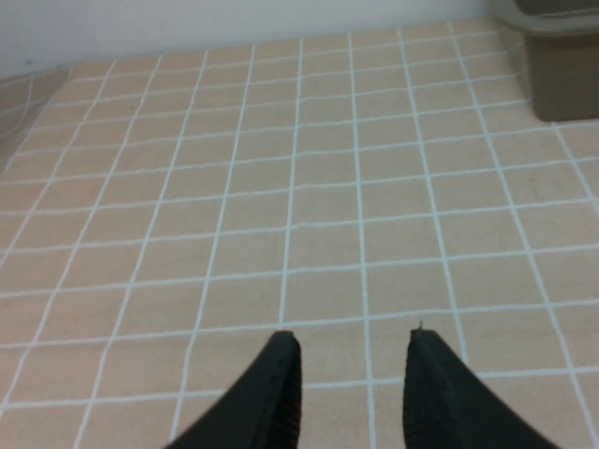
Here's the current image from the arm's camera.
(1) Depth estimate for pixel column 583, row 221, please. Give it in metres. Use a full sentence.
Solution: The z-distance from the camera to pixel column 583, row 221 is 0.321 m.
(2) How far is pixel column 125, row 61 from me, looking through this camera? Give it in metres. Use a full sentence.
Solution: The depth of pixel column 125, row 61 is 0.579 m.
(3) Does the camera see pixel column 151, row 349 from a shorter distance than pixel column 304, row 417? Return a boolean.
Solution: false
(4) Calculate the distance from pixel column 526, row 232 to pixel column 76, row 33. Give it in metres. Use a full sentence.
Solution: The distance separating pixel column 526, row 232 and pixel column 76, row 33 is roughly 0.480 m.
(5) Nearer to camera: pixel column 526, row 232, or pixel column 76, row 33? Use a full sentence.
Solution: Measured from the camera, the closer of pixel column 526, row 232 and pixel column 76, row 33 is pixel column 526, row 232.
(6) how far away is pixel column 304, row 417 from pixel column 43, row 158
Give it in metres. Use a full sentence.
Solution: The real-world distance between pixel column 43, row 158 and pixel column 304, row 417 is approximately 0.325 m.
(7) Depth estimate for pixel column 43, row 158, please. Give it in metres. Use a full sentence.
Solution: The camera's distance to pixel column 43, row 158 comes out to 0.467 m.
